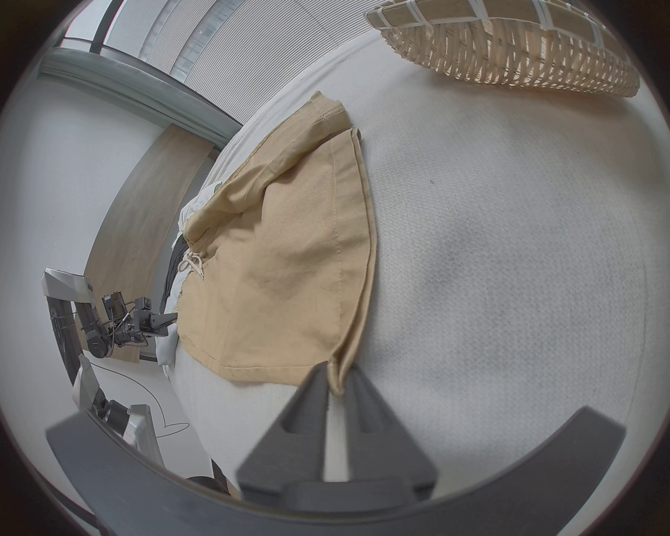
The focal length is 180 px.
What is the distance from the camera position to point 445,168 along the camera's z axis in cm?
7.9

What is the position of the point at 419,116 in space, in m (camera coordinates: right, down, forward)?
(0.061, -0.108, 0.098)

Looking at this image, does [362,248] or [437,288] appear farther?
[362,248]

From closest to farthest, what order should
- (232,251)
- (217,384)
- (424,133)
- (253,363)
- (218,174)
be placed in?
1. (424,133)
2. (253,363)
3. (217,384)
4. (232,251)
5. (218,174)

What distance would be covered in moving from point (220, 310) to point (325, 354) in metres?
0.17

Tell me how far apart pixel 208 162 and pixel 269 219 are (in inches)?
59.74

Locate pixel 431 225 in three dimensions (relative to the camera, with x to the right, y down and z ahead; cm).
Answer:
(4.6, -2.0, 7.8)

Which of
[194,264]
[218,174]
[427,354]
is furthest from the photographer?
[218,174]

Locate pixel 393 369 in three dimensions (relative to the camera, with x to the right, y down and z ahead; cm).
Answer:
(2.6, 4.4, 7.1)

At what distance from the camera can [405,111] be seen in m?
0.11

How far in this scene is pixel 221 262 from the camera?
22.9 centimetres

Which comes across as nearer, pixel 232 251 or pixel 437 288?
pixel 437 288

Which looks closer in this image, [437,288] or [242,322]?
[437,288]

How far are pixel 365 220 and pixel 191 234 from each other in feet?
1.16

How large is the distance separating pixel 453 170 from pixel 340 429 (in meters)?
0.15

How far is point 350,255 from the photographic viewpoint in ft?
0.32

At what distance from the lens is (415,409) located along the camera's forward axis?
0.06 metres

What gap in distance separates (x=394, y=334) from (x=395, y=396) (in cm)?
2.8

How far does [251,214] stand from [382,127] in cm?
16.8

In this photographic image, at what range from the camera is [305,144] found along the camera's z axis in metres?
0.14

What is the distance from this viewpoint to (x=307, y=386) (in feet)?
0.22

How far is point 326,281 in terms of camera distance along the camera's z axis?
3.84 inches

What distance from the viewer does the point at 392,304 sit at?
0.08 meters
